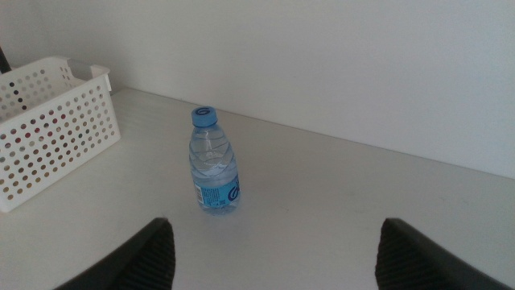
Q1. Does a 8 cm opening suffice to grasp the bottle across its width?
A1. yes

Q2. How far away from the viewer does the bottle sit?
A2. 47.7 cm

